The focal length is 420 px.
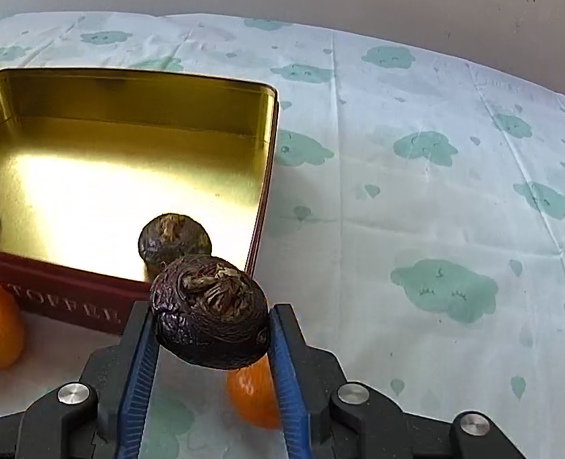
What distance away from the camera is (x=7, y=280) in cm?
16.6

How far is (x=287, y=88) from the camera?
1.234 ft

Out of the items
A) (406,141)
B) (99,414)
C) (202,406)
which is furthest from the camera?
(406,141)

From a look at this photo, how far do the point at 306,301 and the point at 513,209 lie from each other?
199mm

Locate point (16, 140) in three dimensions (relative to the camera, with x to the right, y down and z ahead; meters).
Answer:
(-0.213, -0.072, 0.281)

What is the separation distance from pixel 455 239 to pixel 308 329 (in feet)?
0.418

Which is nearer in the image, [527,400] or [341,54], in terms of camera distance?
[527,400]

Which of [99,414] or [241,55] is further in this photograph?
[241,55]

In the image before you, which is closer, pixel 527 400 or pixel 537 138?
pixel 527 400

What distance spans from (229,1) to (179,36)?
0.200 m

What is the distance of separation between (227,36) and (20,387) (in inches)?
16.62

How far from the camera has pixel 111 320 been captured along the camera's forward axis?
0.584ft

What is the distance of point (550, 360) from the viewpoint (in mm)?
209

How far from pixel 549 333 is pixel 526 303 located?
27mm

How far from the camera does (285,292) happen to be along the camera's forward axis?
223 mm

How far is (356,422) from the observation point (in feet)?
0.234

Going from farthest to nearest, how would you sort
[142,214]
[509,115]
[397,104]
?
[509,115], [397,104], [142,214]

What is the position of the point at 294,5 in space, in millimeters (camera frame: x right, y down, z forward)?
(30, -343, 577)

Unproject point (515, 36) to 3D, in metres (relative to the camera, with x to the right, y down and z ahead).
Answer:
(0.398, -0.303, 0.552)

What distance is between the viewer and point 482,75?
0.465 metres

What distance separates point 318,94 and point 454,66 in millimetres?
223

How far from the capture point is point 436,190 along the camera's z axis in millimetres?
301

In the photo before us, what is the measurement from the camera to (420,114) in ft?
1.236
